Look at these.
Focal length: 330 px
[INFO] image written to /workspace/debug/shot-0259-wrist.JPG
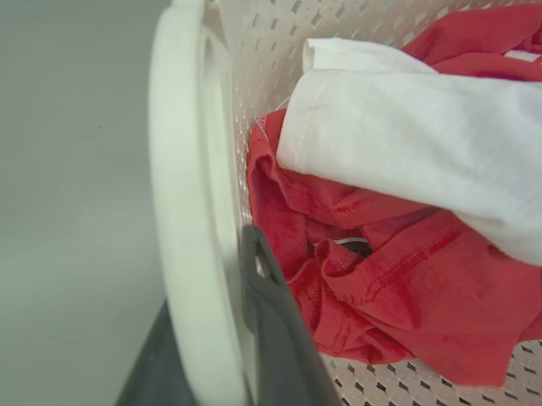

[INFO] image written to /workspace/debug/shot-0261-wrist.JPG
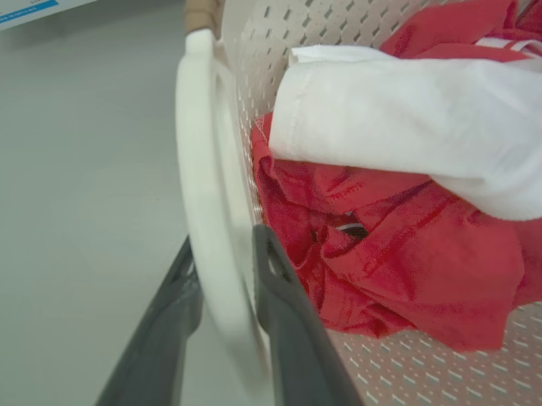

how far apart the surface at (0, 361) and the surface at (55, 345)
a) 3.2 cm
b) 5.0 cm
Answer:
b
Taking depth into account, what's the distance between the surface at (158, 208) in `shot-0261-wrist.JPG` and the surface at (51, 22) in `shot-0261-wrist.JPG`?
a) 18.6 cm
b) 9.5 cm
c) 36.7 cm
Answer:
a
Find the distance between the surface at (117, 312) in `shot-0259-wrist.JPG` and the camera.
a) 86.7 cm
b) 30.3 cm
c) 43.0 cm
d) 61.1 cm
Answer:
b
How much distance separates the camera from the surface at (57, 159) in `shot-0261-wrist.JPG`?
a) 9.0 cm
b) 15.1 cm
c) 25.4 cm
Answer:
c
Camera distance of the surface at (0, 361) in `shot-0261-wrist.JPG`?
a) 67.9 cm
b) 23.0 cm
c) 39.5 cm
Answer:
b
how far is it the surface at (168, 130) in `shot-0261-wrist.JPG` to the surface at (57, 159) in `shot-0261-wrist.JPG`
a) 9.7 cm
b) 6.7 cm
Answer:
a
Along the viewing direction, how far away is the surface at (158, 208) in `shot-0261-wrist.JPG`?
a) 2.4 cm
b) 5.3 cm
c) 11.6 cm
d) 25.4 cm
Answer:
d
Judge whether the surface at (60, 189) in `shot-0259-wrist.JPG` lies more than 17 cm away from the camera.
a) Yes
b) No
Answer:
a
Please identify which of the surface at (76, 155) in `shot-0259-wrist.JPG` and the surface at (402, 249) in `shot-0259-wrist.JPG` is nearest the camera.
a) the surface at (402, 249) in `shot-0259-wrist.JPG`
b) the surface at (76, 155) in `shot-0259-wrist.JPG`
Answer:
a
